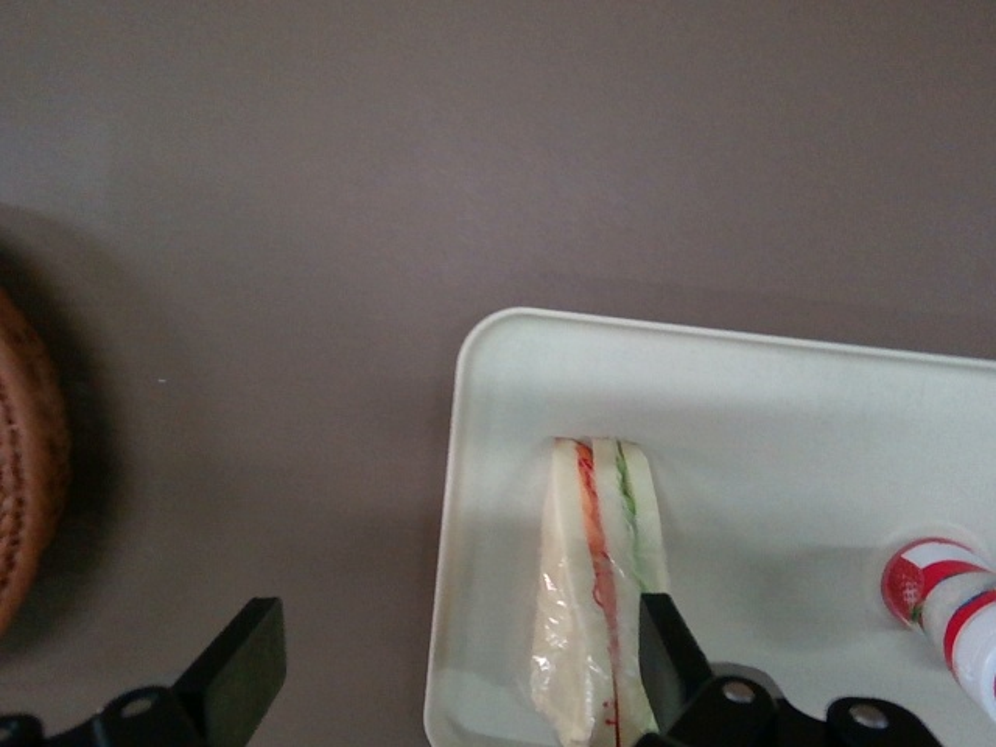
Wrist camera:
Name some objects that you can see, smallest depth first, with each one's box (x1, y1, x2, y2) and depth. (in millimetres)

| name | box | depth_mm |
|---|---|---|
| red and white bottle | [881, 538, 996, 721] | 270 |
| wrapped sandwich | [531, 439, 668, 747] | 282 |
| brown woven basket | [0, 291, 68, 633] | 293 |
| white plastic tray | [425, 310, 996, 747] | 308 |

